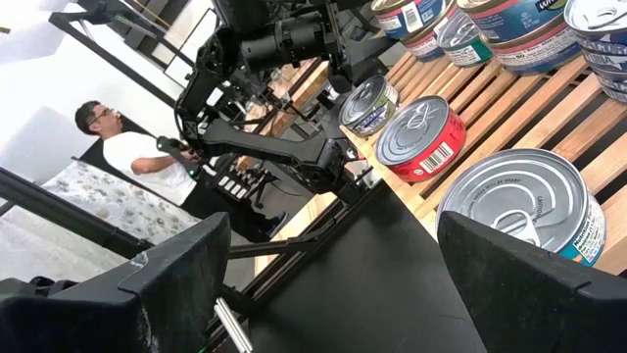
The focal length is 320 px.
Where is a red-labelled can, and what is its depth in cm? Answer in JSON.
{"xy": [421, 137], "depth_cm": 29.6}
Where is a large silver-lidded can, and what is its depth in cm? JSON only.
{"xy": [523, 212], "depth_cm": 18.1}
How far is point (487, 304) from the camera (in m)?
0.083
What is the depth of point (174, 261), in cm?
7.0
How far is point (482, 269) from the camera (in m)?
0.084
